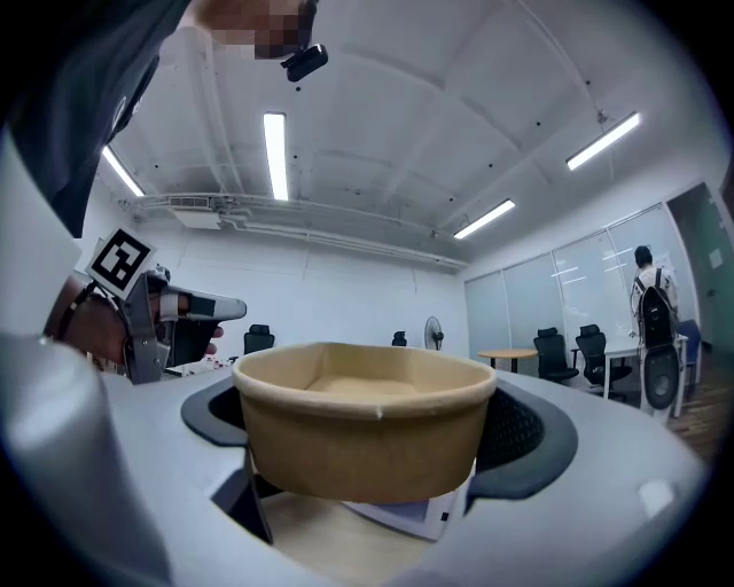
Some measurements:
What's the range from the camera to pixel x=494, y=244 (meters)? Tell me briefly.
3.60 meters.
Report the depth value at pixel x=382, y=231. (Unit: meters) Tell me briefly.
It's about 4.23 meters away.
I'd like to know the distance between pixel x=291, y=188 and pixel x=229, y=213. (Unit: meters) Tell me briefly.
Just about 1.32 meters.
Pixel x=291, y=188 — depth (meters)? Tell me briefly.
About 3.13 meters.
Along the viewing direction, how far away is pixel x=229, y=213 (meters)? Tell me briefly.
Depth: 2.59 meters.
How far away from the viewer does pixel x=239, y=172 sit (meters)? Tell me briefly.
Its depth is about 2.42 meters.
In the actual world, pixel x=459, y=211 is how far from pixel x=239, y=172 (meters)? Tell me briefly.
They're about 4.51 meters apart.
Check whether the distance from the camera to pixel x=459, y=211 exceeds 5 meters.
no
